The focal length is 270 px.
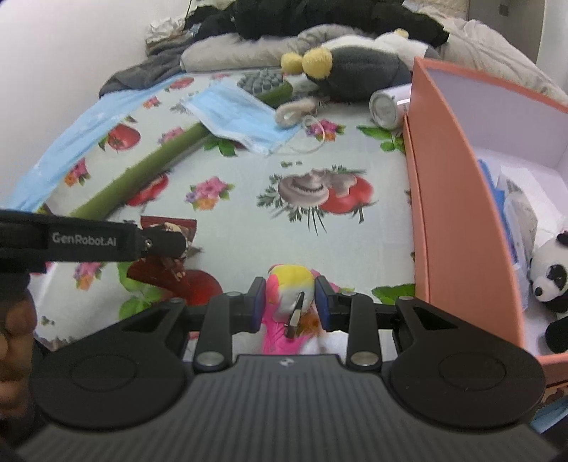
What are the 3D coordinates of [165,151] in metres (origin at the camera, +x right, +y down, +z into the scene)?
(-0.174, -0.101, 0.341)

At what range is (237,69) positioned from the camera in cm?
60.8

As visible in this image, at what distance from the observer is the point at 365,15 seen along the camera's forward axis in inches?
18.17

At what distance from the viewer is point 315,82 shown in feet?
1.468

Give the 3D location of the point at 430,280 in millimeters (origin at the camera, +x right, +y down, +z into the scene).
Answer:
(102, 41, 165)

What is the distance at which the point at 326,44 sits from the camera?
1.344 feet

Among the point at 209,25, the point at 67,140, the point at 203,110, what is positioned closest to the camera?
the point at 203,110

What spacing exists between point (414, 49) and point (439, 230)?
40.7 centimetres

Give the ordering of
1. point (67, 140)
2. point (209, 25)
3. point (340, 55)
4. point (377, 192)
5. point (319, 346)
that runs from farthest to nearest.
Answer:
point (209, 25), point (67, 140), point (340, 55), point (377, 192), point (319, 346)

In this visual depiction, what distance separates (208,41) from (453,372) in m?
0.940

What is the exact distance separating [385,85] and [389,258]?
0.308 meters

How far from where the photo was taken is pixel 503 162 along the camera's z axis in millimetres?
285

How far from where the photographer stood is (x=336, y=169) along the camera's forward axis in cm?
31.1

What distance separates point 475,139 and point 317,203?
0.269 metres

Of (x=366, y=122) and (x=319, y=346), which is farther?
(x=366, y=122)

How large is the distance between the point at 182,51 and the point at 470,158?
1.040 meters

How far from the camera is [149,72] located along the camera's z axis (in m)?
0.662

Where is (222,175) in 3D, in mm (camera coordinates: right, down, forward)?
(-82, -60, 325)

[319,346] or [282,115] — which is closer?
[319,346]

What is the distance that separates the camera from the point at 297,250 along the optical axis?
0.789ft

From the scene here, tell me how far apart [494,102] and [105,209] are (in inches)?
21.56

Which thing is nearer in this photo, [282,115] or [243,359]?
[243,359]

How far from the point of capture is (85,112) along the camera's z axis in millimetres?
662
